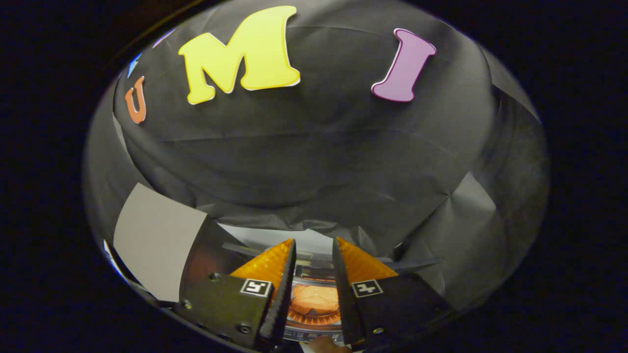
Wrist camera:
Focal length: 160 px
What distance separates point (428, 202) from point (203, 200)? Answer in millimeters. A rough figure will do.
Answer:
1327 millimetres.
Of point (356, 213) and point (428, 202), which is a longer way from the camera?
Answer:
Point (356, 213).
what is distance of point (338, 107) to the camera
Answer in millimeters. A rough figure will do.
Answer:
367 millimetres.
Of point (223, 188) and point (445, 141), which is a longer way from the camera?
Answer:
Point (223, 188).
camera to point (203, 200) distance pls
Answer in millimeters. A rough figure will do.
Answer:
900 millimetres.
